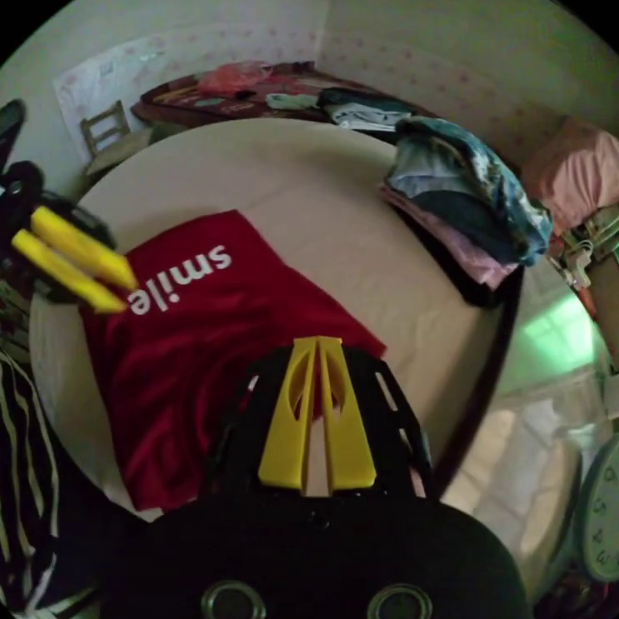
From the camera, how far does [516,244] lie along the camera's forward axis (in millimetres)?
251

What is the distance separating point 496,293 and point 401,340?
20.6 centimetres

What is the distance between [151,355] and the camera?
0.21 meters

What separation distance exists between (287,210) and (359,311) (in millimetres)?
207

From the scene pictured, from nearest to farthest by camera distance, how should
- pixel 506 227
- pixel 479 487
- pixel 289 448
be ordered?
pixel 289 448 → pixel 479 487 → pixel 506 227

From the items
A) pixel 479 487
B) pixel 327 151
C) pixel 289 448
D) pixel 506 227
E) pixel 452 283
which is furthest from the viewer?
pixel 327 151

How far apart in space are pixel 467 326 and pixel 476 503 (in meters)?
0.24

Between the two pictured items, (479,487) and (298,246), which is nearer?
(479,487)

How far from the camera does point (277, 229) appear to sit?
34.1cm

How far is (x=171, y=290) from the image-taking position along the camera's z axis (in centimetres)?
25.0

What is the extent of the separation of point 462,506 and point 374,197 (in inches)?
19.01

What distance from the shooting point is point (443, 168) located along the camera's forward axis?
0.877ft

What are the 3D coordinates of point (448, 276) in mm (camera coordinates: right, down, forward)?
(222, -59, 336)

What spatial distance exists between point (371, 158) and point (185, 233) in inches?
18.13

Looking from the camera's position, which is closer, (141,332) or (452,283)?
(141,332)

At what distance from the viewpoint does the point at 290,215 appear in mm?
359

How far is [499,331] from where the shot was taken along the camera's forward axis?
0.961 ft

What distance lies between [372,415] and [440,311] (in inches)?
11.21

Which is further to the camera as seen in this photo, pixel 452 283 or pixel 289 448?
pixel 452 283

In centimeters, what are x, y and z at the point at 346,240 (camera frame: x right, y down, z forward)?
(5.6, -10.5, 34.5)

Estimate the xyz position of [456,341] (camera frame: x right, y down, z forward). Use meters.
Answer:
(0.204, 0.039, 0.282)

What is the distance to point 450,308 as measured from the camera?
30.8cm

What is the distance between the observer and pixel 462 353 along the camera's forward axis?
0.28 meters
